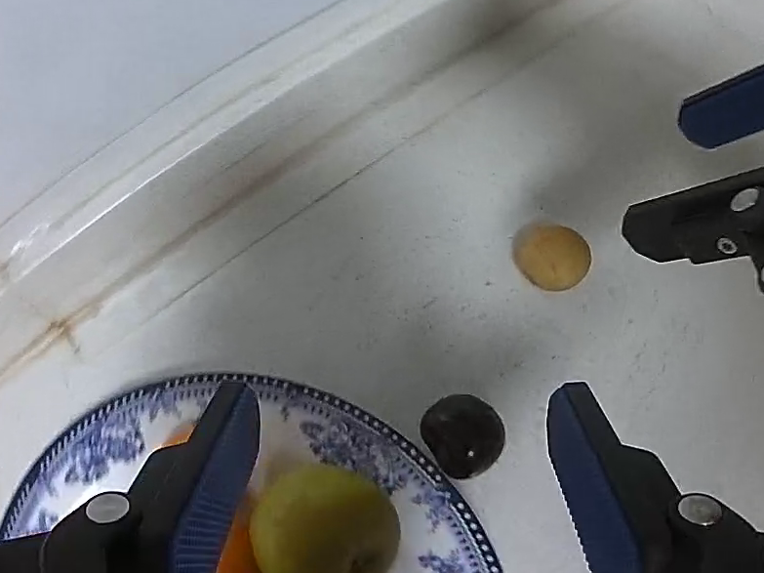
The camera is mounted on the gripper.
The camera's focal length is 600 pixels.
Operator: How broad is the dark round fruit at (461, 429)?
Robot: around 2.7 centimetres
